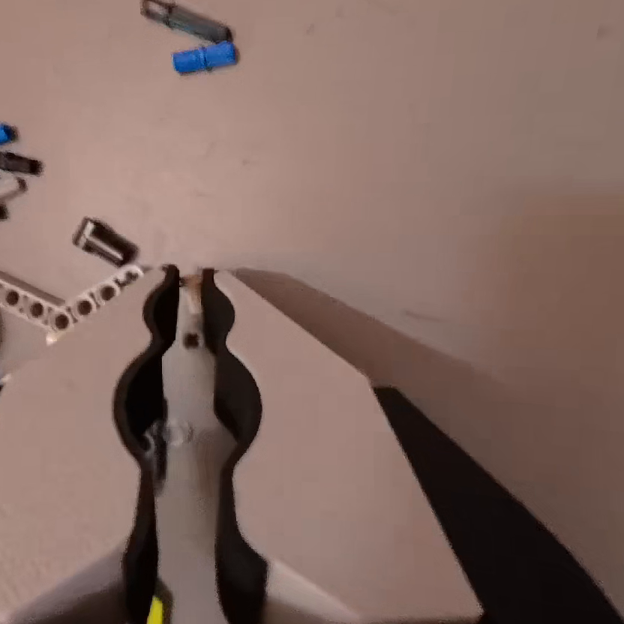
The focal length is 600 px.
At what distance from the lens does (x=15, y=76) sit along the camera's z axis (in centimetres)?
15.8

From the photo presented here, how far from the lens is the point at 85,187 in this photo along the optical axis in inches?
6.33

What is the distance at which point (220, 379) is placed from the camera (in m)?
0.104

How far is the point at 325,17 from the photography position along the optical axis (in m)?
0.157

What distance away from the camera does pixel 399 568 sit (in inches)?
2.83

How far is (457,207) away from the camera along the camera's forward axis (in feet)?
0.528

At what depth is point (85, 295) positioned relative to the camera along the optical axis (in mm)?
156

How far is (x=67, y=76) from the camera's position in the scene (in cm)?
15.8
